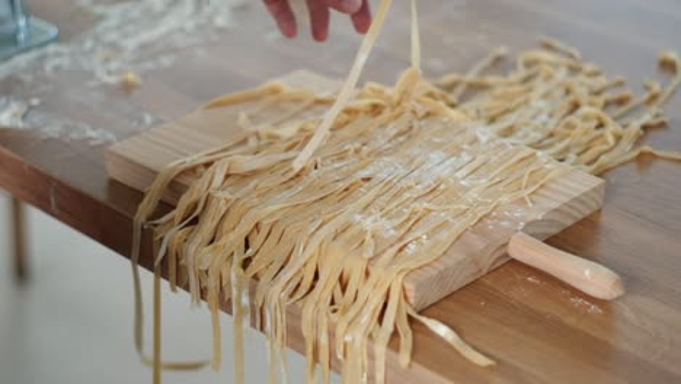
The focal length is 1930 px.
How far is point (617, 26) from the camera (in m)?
3.312
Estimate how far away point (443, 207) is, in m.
2.508
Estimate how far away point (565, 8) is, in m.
3.393
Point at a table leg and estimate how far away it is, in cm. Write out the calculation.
Position in the image: (18, 239)
Edge pixels: (16, 198), (21, 280)
Size in the image = sqrt((21 - 16)**2 + (280 - 198)**2) = 82 px
Real size ~ 16.0 cm
Distance from the camera = focal length * real size / size in the image = 1930 * 16.0 / 82 = 376.6 cm
